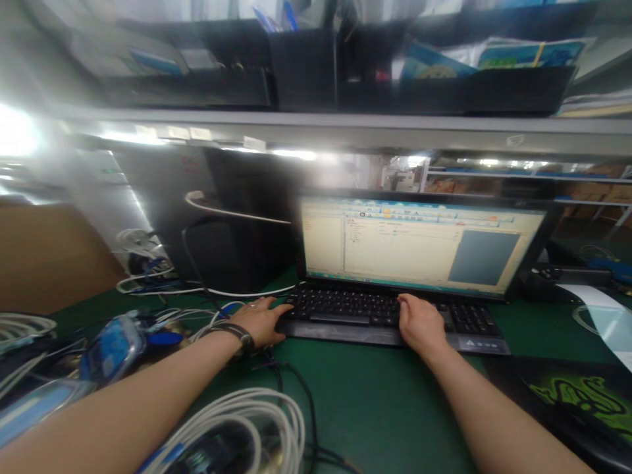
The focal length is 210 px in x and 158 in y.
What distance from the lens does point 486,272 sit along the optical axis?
0.517m

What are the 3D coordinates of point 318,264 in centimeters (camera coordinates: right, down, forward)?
(0.8, 7.9, 46.3)

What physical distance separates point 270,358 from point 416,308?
0.855 ft

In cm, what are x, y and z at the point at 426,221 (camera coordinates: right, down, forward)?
(18.9, -3.6, 32.6)

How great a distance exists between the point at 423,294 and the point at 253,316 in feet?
1.087

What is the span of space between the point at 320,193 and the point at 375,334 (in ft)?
1.164

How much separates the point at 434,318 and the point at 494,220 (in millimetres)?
233

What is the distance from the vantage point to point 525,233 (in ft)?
0.870

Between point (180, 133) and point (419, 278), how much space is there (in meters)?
0.531

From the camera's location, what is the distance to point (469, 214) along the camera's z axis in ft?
0.954

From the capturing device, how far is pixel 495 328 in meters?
0.314

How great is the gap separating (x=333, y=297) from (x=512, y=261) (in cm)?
36.9

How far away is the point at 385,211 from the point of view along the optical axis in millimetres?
349

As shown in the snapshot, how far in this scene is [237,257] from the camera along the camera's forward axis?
0.507 m

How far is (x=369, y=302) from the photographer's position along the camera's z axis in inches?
16.96

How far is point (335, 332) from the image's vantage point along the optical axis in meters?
0.388

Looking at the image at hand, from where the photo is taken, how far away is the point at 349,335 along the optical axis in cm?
37.7

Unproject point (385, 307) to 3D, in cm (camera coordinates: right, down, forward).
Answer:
(14.3, 19.4, 40.8)
